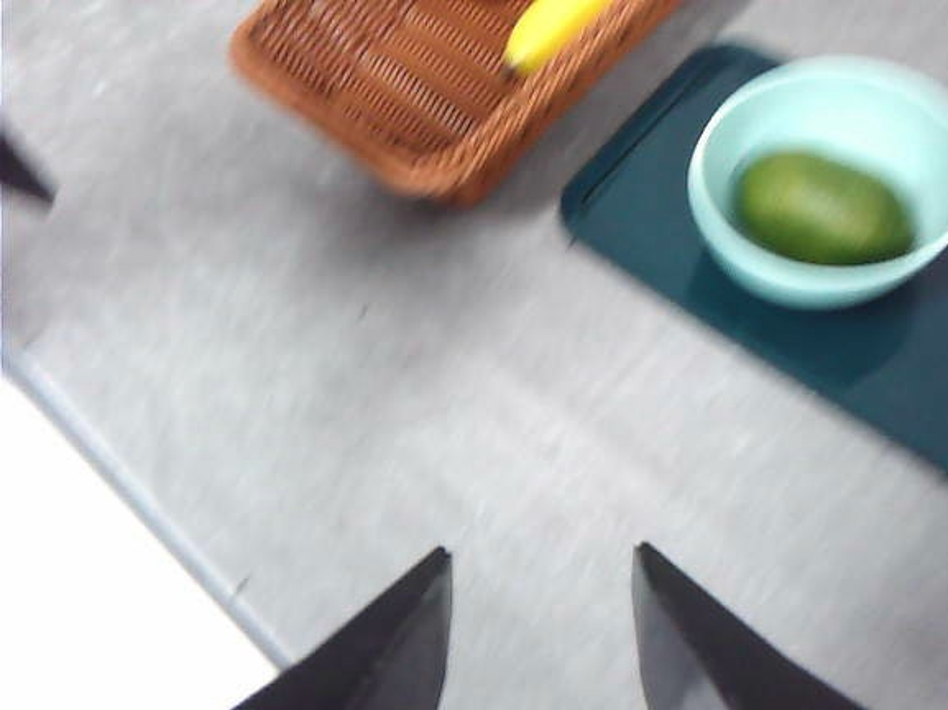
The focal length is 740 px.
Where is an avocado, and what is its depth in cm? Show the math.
Pixel: (805, 206)
Edge pixels: (736, 187), (914, 238)
Apparent span = sqrt((914 - 736)^2 + (238 - 187)^2) = 185 px
Real span: about 8.2 cm
Depth = focal length * real span / apparent span = 740 * 8.2 / 185 = 32.8 cm
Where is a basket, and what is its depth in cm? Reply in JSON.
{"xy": [403, 81], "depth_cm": 46.1}
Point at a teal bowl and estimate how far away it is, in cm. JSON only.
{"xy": [874, 115], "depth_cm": 35.3}
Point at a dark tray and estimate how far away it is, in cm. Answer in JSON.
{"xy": [940, 362], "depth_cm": 34.1}
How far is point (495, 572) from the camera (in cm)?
34.2
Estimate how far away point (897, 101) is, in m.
0.343
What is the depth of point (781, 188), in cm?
33.7
